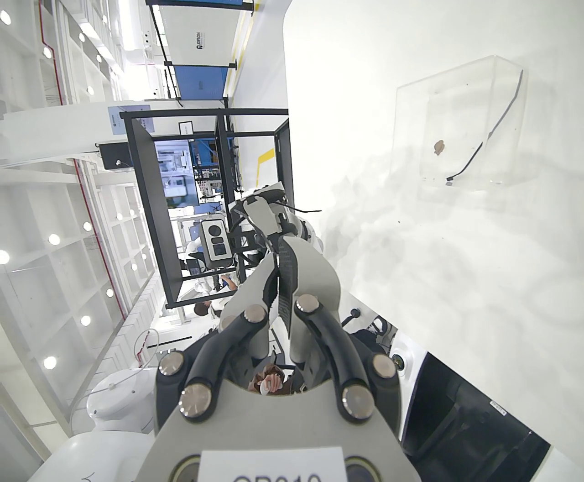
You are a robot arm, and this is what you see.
Q1. Between the spot at pixel (436, 205) and the spot at pixel (107, 217), which is nearer the lens?
A1. the spot at pixel (436, 205)

Q2. Find the real distance, not the image one, between the spot at pixel (436, 205) and the spot at pixel (466, 47). Round it. Write numbers in words.
A2. fifteen centimetres

Q3. How far is the spot at pixel (107, 217) located from the spot at pixel (248, 23)? Round it. Write numbers in words.
A3. four hundred one centimetres

Q4. How far is the spot at pixel (466, 47) from where the picture was taken? Round it. Write numbers in words.
A4. seventeen centimetres

